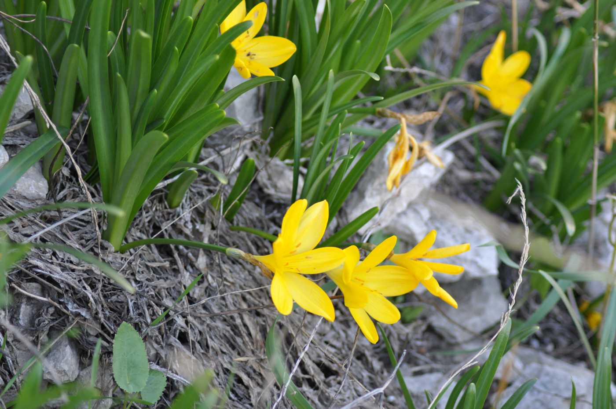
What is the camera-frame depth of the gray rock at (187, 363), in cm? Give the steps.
Opposite edges: (164, 349), (199, 375)
Real size across the view ≈ 2.4 cm
Size in the image = √((199 - 164)² + (375 - 349)²) = 44 px
Focal length ≈ 1540 px
Depth = focal length · real size / size in the image = 1540 · 2.4 / 44 = 84.0 cm
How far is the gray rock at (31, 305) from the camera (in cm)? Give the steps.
Opposite edges: (30, 282), (28, 328)
Real size across the view ≈ 2.5 cm
Size in the image = √((30 - 28)² + (328 - 282)²) = 46 px
Depth = focal length · real size / size in the image = 1540 · 2.5 / 46 = 83.7 cm
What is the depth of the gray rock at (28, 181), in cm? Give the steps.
Opposite edges: (8, 192), (47, 192)
Real size across the view ≈ 2.2 cm
Size in the image = 47 - 8 = 39 px
Depth = focal length · real size / size in the image = 1540 · 2.2 / 39 = 86.9 cm
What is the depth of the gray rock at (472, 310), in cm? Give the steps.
Opposite edges: (427, 310), (506, 310)
Real size across the view ≈ 5.2 cm
Size in the image = 506 - 427 = 79 px
Depth = focal length · real size / size in the image = 1540 · 5.2 / 79 = 101.4 cm
